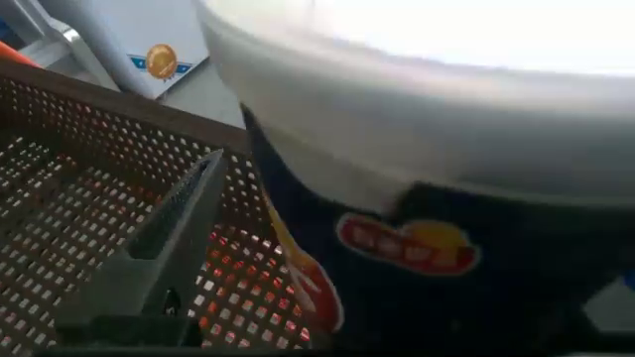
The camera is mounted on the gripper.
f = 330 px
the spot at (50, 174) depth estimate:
32 centimetres
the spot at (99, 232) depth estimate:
28 centimetres
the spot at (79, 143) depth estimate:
31 centimetres
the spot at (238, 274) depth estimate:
25 centimetres
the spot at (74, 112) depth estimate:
28 centimetres
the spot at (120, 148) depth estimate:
28 centimetres
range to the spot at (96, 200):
30 centimetres
